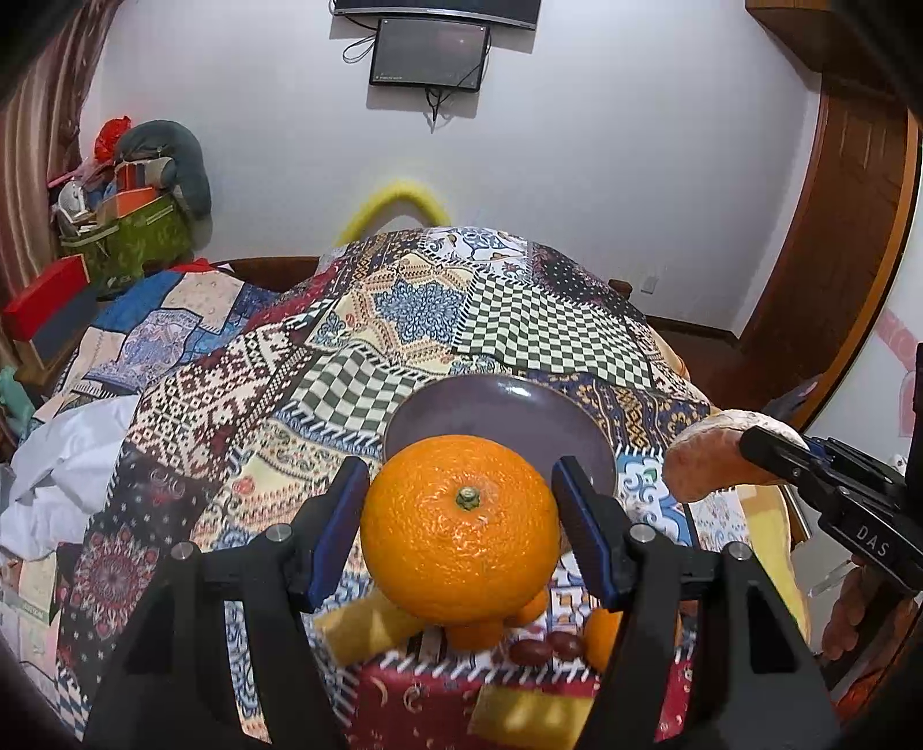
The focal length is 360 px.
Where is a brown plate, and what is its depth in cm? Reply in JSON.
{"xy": [514, 412], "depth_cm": 32.6}
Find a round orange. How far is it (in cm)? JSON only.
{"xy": [460, 517], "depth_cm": 8.7}
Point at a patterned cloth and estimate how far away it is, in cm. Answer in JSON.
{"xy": [245, 431], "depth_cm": 25.5}
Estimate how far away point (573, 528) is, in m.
0.089
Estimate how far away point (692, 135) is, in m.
1.072
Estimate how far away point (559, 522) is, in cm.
10.0
